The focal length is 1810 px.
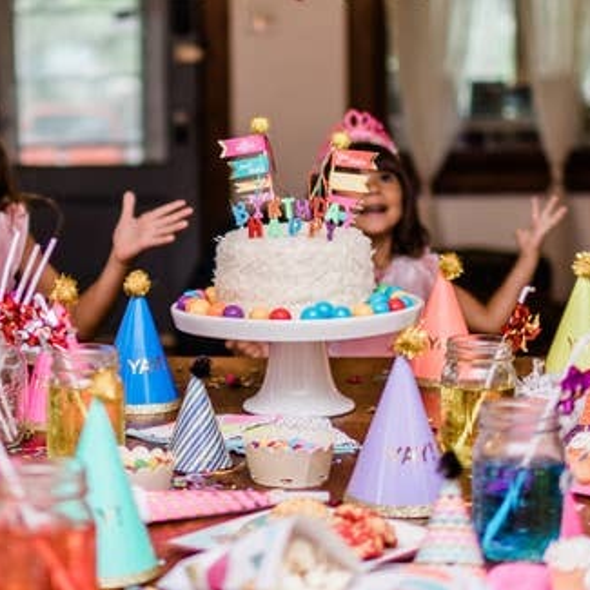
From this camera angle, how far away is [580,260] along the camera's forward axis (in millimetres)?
2408

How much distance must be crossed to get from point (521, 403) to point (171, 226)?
115 cm

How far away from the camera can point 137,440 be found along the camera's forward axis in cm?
235

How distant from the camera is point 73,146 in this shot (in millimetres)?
7384

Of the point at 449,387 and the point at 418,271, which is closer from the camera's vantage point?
the point at 449,387

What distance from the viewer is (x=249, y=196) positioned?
104 inches

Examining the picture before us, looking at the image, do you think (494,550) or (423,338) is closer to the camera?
(494,550)

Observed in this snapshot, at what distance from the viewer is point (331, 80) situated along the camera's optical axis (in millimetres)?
7309

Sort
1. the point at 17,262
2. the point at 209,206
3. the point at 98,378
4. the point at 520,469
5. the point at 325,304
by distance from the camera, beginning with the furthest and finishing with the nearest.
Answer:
1. the point at 209,206
2. the point at 17,262
3. the point at 325,304
4. the point at 98,378
5. the point at 520,469

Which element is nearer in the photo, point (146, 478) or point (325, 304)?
point (146, 478)

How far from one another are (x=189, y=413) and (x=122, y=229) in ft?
2.48

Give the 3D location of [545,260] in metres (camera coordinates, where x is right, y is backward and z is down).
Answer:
(0.83, -6.02, -0.11)

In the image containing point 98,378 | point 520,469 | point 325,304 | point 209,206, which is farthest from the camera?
point 209,206

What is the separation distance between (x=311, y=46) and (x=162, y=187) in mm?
830

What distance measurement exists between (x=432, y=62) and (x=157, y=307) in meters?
1.49

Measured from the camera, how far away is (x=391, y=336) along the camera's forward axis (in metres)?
3.41

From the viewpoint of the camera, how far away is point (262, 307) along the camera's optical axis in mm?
2480

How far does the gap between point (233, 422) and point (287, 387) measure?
12cm

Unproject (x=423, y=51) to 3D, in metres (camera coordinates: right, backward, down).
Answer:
(0.52, -7.33, -0.98)

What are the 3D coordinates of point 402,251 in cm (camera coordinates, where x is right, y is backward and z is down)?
(21, -362, -9)

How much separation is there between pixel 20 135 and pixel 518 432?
586 centimetres

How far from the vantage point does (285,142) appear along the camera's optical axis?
7.30m

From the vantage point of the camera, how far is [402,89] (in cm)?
737
